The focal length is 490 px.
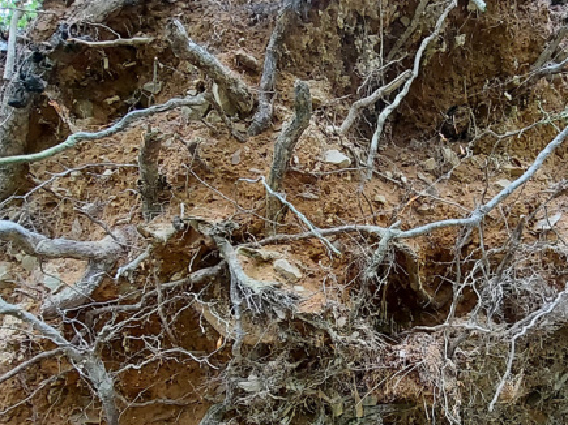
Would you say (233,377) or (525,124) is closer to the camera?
(233,377)

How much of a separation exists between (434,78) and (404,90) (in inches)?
21.1

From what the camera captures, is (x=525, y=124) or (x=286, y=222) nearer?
(x=286, y=222)

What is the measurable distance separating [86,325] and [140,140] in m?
0.75

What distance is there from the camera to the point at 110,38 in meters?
2.37

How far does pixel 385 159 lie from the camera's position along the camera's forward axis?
2116 mm

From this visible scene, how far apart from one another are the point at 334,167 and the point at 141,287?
82 centimetres

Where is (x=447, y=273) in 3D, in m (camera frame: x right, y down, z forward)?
(0.66, 0.24, 1.84)

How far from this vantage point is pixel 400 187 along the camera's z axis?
200 centimetres

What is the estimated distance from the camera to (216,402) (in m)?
1.64

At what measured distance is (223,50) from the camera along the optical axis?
7.30 ft

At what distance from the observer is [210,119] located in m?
2.01

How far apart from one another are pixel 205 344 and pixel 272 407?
13.5 inches

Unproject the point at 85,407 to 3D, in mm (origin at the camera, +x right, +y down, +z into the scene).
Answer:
(-687, 720, 1822)

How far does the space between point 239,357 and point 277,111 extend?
99 centimetres

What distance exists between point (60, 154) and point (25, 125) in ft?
0.50

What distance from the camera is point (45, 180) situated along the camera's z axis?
218 cm

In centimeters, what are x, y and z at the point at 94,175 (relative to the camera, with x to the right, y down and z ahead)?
(-69, -11, 215)

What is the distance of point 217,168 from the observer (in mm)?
1932

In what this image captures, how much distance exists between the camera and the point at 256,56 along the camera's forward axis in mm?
2210
